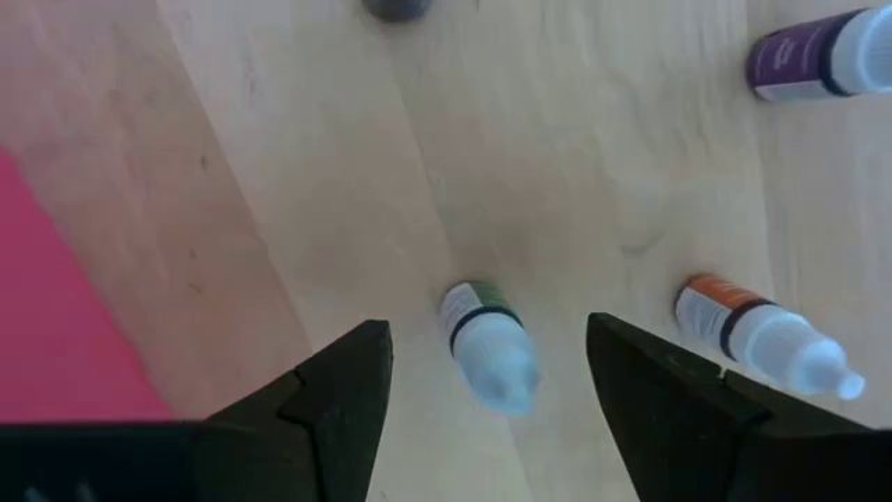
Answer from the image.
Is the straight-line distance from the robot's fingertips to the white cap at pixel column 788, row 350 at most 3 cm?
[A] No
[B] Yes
A

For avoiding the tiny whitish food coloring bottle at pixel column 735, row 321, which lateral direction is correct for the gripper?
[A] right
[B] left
B

